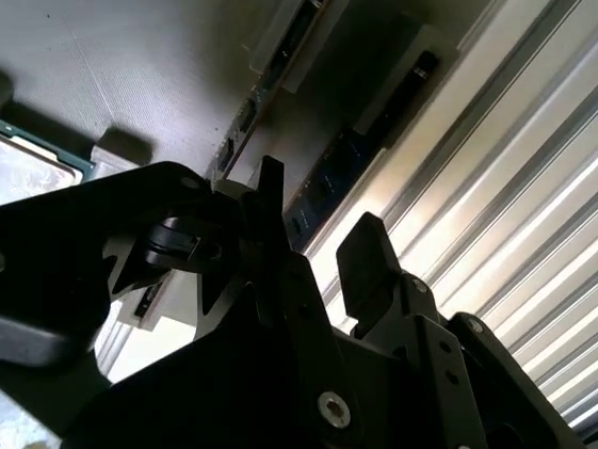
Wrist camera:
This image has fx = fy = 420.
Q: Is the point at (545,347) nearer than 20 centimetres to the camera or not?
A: no
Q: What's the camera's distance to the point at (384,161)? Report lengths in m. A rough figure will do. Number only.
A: 0.17
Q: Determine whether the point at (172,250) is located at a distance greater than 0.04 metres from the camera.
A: yes
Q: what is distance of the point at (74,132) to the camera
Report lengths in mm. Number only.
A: 143
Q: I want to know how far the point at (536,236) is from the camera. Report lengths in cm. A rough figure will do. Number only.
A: 20
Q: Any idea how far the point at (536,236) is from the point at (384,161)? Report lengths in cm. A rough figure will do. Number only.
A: 9
